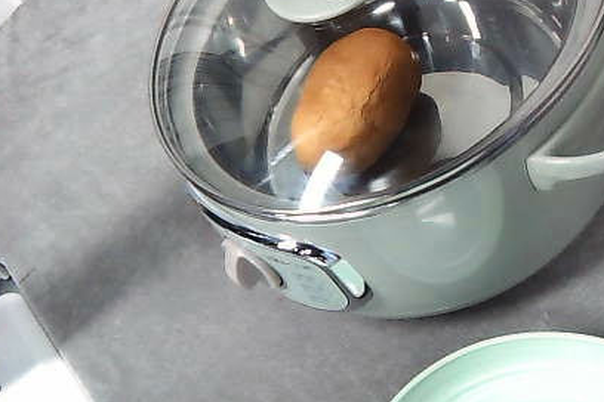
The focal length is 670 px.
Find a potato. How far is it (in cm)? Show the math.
Pixel: (363, 82)
Opposite edges: (334, 151), (385, 30)
Size in pixels = sqrt((385 - 334)^2 + (151 - 30)^2) = 131 px
Physical size: about 7.3 cm
Depth = focal length * physical size / size in pixels = 670 * 7.3 / 131 = 37.3 cm
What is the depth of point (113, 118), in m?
0.594
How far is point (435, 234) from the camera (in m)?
0.300
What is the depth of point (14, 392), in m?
0.508
